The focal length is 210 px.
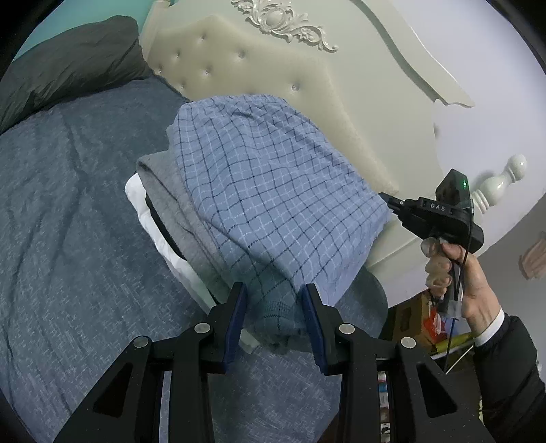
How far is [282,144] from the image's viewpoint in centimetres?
19.1

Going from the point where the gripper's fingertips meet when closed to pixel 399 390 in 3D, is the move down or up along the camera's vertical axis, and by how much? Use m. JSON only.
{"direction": "down", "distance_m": 0.018}

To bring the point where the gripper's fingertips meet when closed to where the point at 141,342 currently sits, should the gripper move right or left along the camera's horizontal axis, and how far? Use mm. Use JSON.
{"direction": "left", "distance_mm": 49}

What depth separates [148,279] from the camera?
292 millimetres

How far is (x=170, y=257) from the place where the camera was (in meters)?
0.246

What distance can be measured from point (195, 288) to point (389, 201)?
277 millimetres

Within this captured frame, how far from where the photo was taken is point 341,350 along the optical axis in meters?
0.066

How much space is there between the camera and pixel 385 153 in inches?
15.78

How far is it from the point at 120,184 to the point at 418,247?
28.04 inches

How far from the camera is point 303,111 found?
433 millimetres

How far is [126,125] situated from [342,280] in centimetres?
61.8

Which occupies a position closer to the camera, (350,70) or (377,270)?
(350,70)

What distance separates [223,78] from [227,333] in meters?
0.640

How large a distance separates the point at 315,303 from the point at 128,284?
1.013 ft

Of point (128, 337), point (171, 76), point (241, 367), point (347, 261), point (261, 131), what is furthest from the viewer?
point (171, 76)

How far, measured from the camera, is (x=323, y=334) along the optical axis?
2.90 inches

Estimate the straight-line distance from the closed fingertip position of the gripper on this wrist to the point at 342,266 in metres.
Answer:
0.055

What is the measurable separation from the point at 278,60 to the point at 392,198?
0.421 meters

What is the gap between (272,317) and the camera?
11.9 cm

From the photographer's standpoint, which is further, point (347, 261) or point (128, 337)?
point (128, 337)

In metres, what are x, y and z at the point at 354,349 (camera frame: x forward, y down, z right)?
(0.061, 0.041, 0.028)

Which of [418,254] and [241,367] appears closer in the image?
[241,367]

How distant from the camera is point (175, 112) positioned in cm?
51.7

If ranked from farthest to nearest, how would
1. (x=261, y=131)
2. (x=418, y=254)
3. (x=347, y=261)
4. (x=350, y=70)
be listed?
1. (x=418, y=254)
2. (x=350, y=70)
3. (x=261, y=131)
4. (x=347, y=261)

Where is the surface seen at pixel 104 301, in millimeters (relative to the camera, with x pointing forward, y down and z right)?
(232, 107, -259)

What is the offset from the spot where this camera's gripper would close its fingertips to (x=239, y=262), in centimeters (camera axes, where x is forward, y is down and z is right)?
(0.1, -1.6, -2.2)

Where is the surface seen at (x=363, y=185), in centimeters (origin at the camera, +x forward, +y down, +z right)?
(21.7, -5.3, 10.1)
